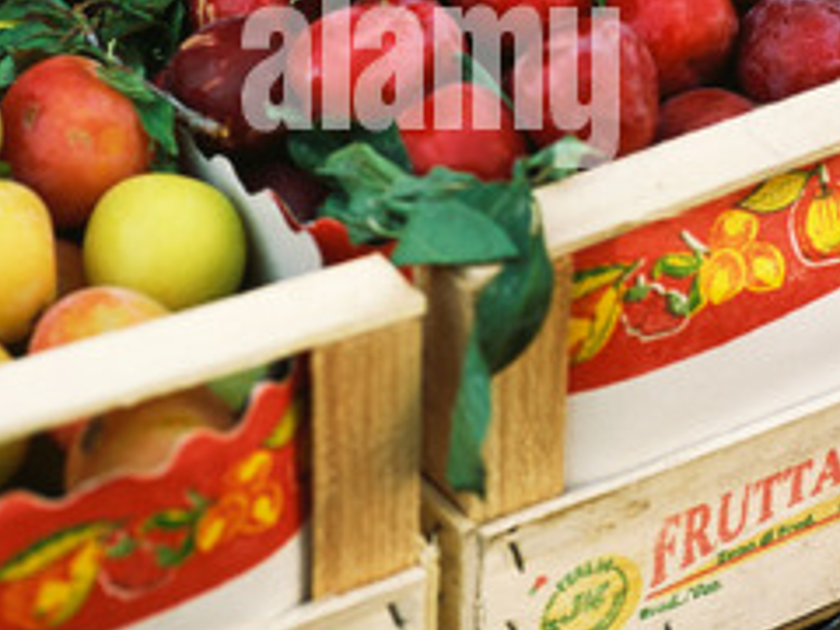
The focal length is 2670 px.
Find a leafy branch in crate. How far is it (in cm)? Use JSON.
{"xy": [453, 243], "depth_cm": 77.3}
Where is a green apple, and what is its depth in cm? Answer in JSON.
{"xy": [166, 239], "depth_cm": 82.3}
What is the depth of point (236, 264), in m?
0.837
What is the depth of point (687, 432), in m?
0.840
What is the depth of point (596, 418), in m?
0.819
